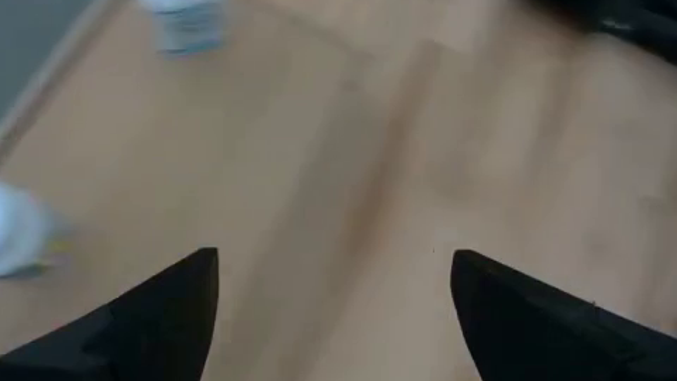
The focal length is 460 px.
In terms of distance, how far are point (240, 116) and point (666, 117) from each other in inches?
17.43

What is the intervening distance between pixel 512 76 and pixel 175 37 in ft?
1.071

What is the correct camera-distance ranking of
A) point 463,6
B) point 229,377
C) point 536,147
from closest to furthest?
point 229,377, point 536,147, point 463,6

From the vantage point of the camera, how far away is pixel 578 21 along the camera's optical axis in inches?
20.15

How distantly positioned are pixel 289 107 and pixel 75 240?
18.2cm

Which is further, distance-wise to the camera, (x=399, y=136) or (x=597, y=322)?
(x=399, y=136)

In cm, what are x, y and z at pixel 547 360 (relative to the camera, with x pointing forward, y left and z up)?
(7.6, -3.4, -2.8)

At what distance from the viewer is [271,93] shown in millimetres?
357

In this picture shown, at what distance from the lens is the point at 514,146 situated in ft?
1.471

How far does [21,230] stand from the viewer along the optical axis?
0.230 metres

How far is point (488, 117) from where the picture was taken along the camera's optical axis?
0.451 meters

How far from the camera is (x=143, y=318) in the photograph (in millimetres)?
67

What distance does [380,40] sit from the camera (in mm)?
449

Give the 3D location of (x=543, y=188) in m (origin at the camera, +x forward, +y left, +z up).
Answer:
(0.442, -0.191, 0.002)

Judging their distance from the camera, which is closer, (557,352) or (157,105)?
(557,352)

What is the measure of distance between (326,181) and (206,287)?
307 millimetres

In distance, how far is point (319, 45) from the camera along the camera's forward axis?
1.246 ft

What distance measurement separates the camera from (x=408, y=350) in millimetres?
371

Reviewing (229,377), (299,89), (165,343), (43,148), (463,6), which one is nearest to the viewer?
(165,343)

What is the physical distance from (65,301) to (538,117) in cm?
43.9

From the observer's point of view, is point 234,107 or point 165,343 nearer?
point 165,343

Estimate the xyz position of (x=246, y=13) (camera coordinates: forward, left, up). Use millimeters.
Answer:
(373, 76, 146)

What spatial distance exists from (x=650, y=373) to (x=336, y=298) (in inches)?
12.57
